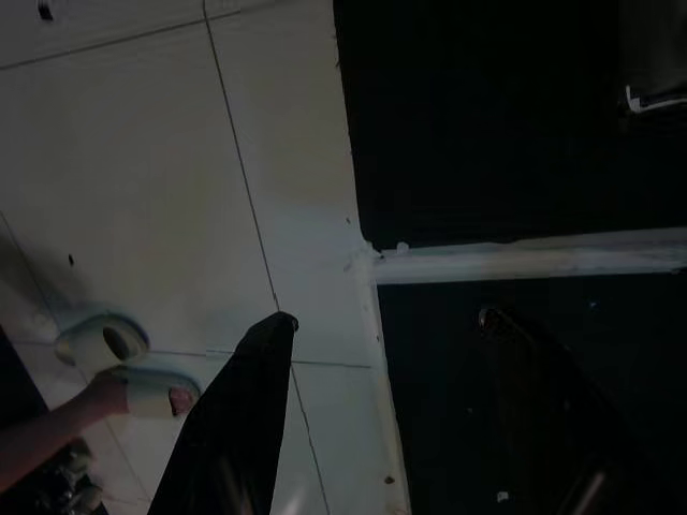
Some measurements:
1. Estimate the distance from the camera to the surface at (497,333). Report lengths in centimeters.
It's 10.1 centimetres away.
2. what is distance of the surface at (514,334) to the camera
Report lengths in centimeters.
9.3 centimetres, roughly.
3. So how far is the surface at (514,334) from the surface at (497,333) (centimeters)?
Roughly 0.8 centimetres.
